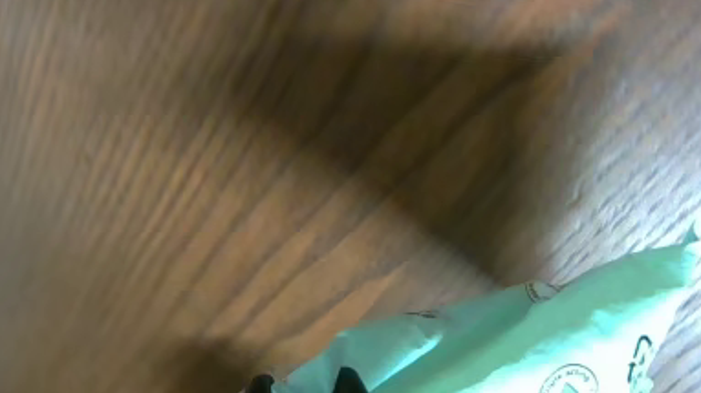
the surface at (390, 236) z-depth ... 21 cm
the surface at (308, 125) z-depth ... 20 cm
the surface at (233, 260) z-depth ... 23 cm
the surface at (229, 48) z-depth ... 20 cm
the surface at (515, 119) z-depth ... 18 cm
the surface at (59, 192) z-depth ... 25 cm
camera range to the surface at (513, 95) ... 18 cm
